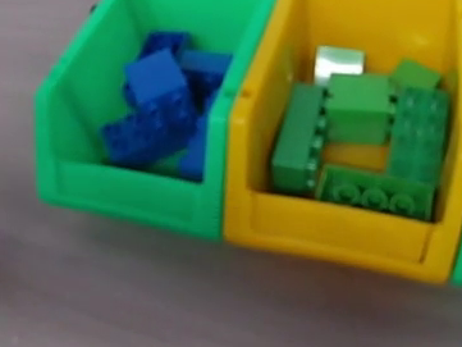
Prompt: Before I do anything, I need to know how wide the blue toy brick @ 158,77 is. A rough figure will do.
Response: 34 millimetres

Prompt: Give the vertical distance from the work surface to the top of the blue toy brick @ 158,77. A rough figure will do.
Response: 57 millimetres

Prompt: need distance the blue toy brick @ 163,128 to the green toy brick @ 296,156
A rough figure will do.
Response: 92 millimetres

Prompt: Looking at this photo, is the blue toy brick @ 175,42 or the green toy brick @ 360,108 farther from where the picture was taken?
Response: the blue toy brick

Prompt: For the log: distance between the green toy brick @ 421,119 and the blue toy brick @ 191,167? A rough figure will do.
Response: 139 millimetres

